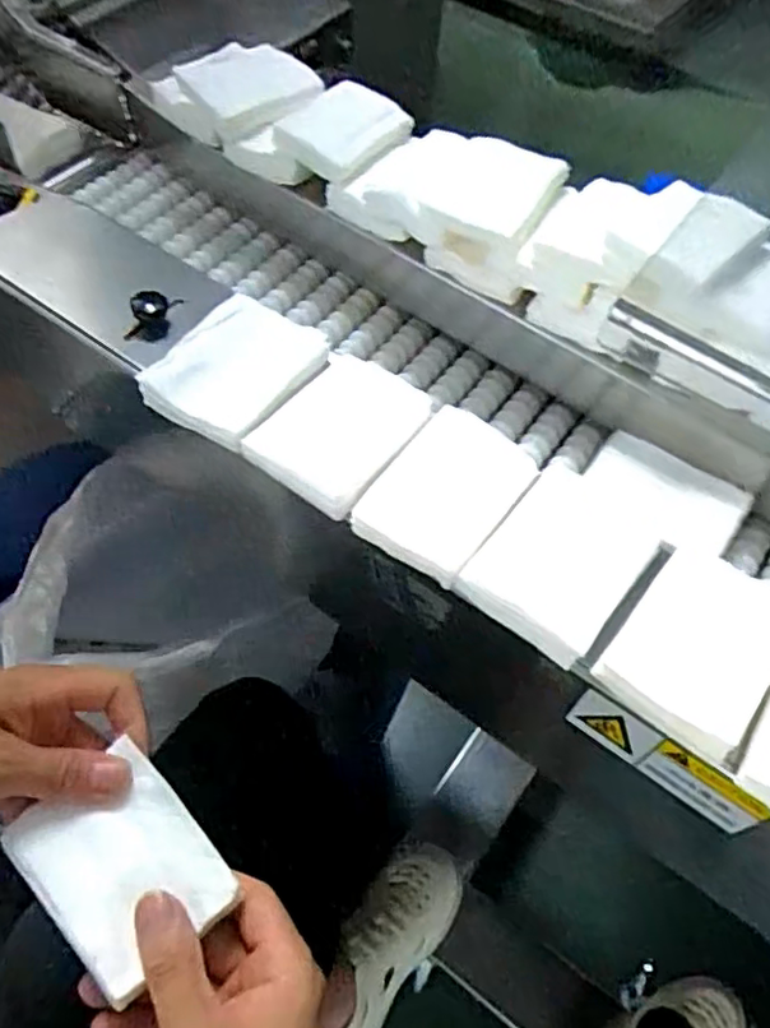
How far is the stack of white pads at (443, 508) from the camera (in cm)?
43.2
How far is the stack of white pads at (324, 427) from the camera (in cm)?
45.8
